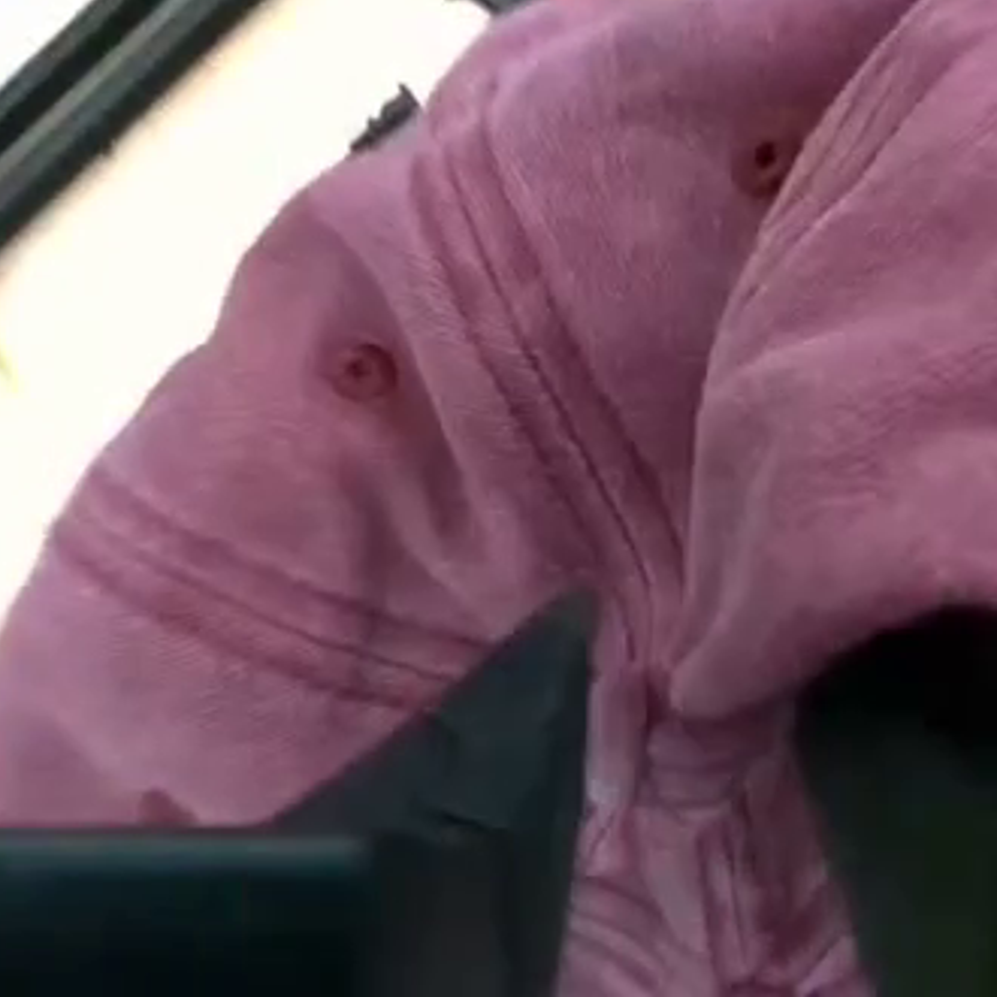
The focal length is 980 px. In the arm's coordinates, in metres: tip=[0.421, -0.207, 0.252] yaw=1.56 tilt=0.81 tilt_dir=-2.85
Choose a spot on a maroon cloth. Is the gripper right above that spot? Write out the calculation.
Maroon cloth: pixel (487, 406)
Where the gripper would land: (842, 797)
Offset right in the picture: about -0.024 m
Offset up in the picture: about 0.029 m
Picture right, in the arm's axes = (cos(yaw), sin(yaw)) = (cos(1.56), sin(1.56)) = (0.011, 1.000)
Picture up, in the arm's axes = (-sin(yaw), cos(yaw)) = (-1.000, 0.011)
Move = offset right * picture right + offset up * picture up = -0.024 * (0.011, 1.000) + 0.029 * (-1.000, 0.011) = (-0.029, -0.024) m
Target = tip + move = (0.421, -0.207) + (-0.029, -0.024) = (0.392, -0.231) m
Distance to move = sqrt((-0.029)^2 + (-0.024)^2) = 0.038 m
Lined up (within 0.02 m)? 0.038 >= 0.02, so no
